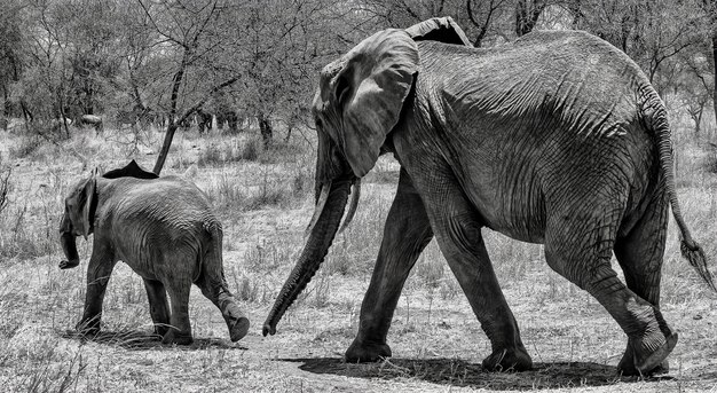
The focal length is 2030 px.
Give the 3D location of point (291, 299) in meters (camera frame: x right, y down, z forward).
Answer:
(-0.43, 0.66, 12.93)

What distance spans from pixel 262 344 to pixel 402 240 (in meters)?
1.90

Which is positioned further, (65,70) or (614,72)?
(65,70)

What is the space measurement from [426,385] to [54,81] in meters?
42.3

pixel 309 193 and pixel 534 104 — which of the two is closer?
pixel 534 104

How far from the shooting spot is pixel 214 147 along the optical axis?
3675cm

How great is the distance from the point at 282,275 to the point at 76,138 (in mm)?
26889

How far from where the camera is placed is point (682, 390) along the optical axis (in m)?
9.38

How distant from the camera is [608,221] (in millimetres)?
10156

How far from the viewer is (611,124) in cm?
1014

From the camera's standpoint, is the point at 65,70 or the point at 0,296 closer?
the point at 0,296

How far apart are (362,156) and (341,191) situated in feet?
3.08

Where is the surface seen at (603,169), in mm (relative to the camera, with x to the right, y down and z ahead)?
(1219, -137, 10109)

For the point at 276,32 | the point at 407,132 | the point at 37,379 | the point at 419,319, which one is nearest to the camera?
the point at 37,379

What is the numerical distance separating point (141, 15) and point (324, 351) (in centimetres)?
1880

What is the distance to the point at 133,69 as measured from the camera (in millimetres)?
31219

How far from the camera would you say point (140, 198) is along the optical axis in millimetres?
13945

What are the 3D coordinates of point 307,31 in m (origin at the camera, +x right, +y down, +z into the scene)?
(-0.85, -2.77, 34.00)

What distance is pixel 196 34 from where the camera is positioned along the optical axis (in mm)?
29234

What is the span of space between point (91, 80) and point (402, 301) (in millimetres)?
32054

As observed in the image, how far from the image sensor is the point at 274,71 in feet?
106

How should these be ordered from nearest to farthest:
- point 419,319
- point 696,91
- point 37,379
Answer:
point 37,379
point 419,319
point 696,91

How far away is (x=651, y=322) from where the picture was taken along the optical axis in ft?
33.5
